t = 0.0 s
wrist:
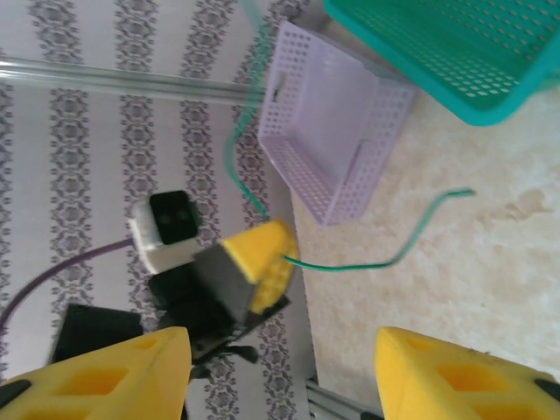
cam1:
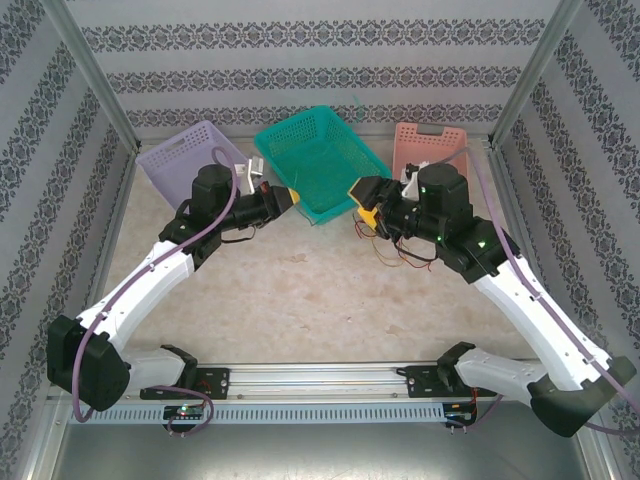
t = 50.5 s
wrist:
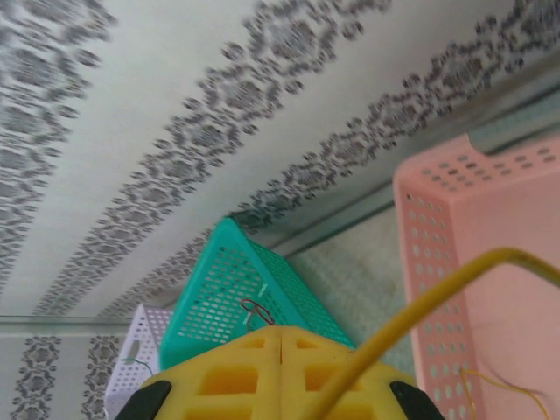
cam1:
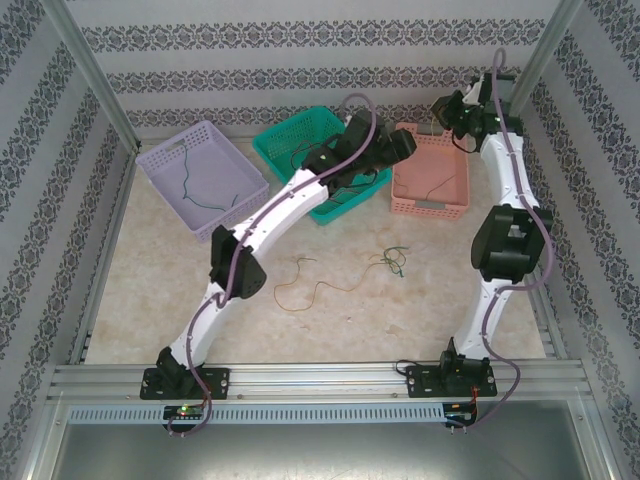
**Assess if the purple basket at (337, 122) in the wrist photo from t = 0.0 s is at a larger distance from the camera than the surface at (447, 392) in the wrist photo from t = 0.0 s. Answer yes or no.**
yes

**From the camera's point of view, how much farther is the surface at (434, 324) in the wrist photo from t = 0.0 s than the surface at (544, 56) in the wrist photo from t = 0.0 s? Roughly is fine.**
About 23 centimeters further away.

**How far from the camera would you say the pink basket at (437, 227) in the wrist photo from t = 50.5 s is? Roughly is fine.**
Looks like 30 centimeters.

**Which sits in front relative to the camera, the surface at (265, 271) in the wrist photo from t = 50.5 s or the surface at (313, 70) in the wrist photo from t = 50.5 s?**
The surface at (313, 70) in the wrist photo from t = 50.5 s is closer.

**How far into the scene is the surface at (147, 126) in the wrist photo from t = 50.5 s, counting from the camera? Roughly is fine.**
Roughly 29 centimeters.

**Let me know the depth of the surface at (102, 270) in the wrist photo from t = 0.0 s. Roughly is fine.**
69 centimeters or so.

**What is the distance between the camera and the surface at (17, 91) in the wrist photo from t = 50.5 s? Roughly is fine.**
Approximately 24 centimeters.

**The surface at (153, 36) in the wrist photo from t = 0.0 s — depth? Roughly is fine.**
About 68 centimeters from the camera.

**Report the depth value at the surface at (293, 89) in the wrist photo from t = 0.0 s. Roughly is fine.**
Depth: 74 centimeters.

